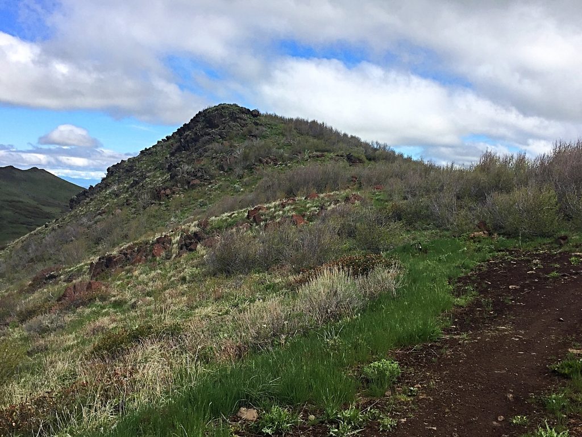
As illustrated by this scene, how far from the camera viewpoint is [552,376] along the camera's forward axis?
12.1 ft

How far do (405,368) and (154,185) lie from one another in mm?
42053

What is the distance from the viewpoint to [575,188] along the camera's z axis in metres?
11.8

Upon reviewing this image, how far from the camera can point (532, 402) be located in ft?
10.8

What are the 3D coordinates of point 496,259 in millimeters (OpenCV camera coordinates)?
(5590, 1106, 9523)

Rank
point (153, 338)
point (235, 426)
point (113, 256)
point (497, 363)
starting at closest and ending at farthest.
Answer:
point (235, 426) < point (497, 363) < point (153, 338) < point (113, 256)

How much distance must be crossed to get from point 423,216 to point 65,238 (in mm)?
35831

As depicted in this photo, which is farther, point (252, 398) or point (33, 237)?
point (33, 237)

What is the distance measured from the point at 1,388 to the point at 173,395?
457 centimetres

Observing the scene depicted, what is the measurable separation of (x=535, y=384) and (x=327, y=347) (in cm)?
228

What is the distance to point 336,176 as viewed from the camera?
2986 centimetres

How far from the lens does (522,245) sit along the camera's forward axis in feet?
33.7

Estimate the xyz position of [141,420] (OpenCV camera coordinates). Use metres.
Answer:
(-1.40, 1.89, 3.28)

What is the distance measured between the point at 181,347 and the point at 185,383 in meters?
2.35

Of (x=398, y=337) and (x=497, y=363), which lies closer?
(x=497, y=363)

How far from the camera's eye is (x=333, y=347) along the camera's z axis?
15.2 feet

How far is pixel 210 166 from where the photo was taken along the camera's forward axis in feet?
134

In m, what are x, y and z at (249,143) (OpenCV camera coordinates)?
(-5.23, -9.43, 43.81)

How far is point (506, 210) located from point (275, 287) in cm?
818

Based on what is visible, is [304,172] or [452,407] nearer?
[452,407]

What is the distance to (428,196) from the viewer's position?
674 inches

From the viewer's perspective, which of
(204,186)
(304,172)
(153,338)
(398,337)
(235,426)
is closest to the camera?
(235,426)

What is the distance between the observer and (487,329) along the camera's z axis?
5.23 m
